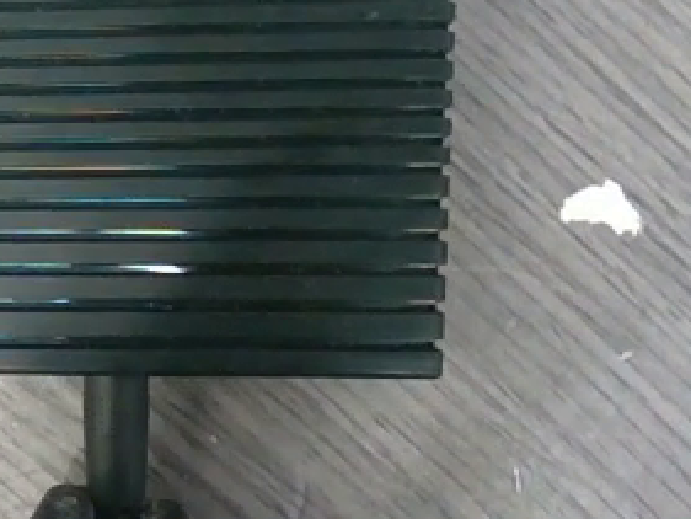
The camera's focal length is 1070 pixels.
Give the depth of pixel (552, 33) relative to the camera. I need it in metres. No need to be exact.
0.15 metres
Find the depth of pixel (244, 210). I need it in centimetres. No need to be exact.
12 centimetres
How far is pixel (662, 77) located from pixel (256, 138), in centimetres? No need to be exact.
6 centimetres
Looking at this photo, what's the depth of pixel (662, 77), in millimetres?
149 millimetres
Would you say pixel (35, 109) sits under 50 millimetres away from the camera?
No
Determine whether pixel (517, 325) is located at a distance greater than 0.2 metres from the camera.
No
